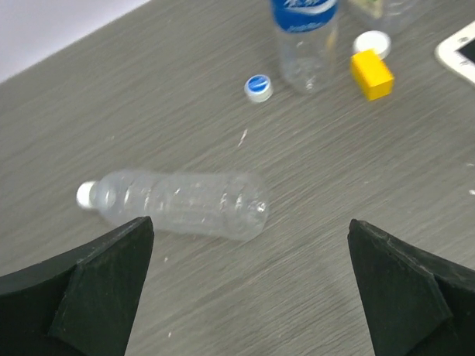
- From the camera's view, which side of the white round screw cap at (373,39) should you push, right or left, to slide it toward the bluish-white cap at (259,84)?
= right
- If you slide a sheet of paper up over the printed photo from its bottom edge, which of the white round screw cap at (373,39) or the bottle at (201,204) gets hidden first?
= the bottle
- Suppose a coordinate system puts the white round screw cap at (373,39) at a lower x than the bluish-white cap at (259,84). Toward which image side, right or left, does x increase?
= left
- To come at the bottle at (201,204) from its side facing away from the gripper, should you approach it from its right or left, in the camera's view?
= left
